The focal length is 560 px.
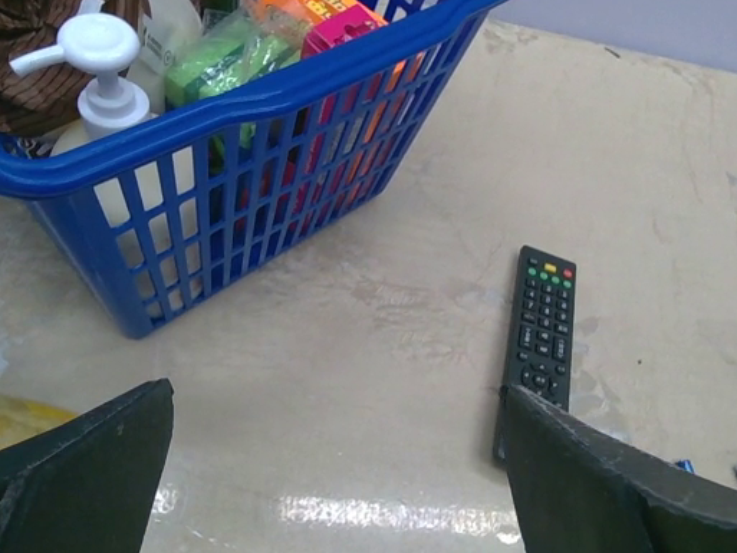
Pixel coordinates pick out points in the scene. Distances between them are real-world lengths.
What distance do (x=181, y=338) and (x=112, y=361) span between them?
4.4 cm

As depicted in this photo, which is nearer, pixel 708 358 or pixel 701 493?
pixel 701 493

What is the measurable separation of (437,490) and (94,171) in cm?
27.5

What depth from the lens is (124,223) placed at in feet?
0.785

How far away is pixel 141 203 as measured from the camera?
235 millimetres

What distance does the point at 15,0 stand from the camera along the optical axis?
27.5cm

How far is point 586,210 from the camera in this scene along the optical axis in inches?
19.97

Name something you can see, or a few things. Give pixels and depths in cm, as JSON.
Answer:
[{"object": "blue basket", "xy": [256, 117], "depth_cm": 20.7}]

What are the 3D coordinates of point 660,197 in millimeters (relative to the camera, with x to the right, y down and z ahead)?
(278, -75, 537)

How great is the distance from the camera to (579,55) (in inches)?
24.72

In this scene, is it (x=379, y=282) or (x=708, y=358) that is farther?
(x=708, y=358)

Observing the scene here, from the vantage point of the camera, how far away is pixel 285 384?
1.199ft

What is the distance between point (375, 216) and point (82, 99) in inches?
9.61

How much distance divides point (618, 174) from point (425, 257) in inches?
9.19

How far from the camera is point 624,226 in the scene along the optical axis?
0.507 meters

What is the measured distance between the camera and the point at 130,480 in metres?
0.119

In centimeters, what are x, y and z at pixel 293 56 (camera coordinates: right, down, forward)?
(-4.3, -12.5, 32.5)

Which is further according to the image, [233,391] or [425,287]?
[425,287]
